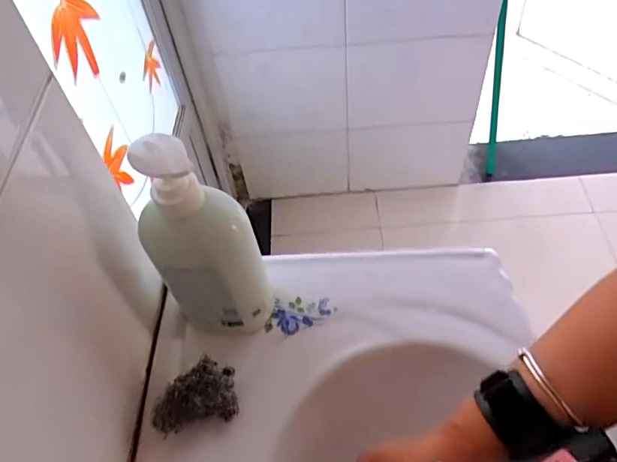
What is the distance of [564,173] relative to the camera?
5.136ft

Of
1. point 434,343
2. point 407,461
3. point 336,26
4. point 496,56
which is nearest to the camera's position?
point 407,461

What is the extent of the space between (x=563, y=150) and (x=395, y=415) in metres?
1.327

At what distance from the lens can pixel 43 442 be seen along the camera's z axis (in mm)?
362

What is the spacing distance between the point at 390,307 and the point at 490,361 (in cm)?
10.3

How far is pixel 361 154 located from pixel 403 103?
0.602ft

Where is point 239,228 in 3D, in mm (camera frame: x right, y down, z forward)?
(-55, -2, 419)

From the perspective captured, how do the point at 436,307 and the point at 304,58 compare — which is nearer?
the point at 436,307

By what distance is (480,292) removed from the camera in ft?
1.684

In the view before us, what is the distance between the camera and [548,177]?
1506mm

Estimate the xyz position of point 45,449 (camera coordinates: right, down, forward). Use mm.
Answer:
(-184, 153, 362)

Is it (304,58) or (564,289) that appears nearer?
(304,58)

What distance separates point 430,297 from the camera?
511mm

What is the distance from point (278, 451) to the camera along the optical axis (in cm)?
46.0

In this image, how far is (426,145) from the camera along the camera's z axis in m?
1.428

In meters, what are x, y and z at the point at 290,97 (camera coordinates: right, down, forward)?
(-0.046, -0.332, 1.287)

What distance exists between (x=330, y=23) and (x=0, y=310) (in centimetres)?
96.2

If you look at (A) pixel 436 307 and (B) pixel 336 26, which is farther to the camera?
(B) pixel 336 26

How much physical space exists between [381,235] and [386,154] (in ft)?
0.770

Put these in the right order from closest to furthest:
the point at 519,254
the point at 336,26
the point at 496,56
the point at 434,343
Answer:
the point at 434,343 < the point at 336,26 < the point at 496,56 < the point at 519,254

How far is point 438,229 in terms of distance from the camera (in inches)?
57.36

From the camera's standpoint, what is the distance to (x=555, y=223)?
56.72 inches

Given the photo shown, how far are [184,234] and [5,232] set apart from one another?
0.116 metres
